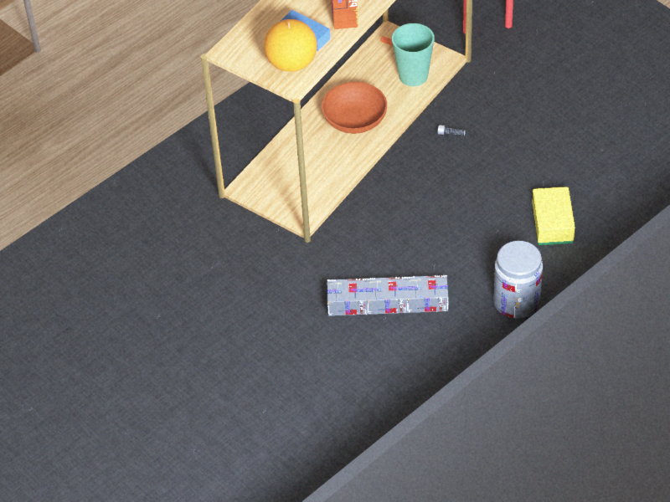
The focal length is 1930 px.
Q1. The bowl at (354, 107): less than 20 ft from camera? Return a boolean.
A1. True

Q2. Give the depth of the jar at (517, 279) relative to the camera. Report lengths in feet. No need to be exact.
A2. 10 ft

Q3. What's the distance to the cup at (413, 53) from the camera position? Report lengths in feet. No need to be exact.
A3. 11 ft

